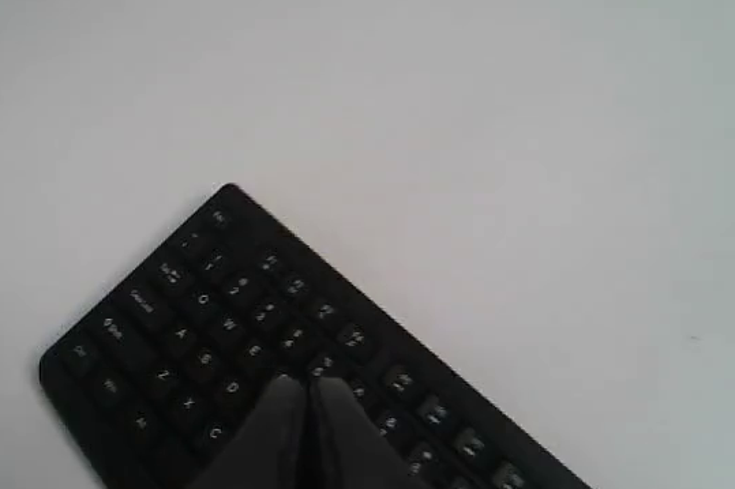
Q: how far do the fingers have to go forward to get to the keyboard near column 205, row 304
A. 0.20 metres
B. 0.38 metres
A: A
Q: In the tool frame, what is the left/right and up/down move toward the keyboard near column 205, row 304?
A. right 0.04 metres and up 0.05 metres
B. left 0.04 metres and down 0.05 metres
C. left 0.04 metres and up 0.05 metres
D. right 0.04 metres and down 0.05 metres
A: B
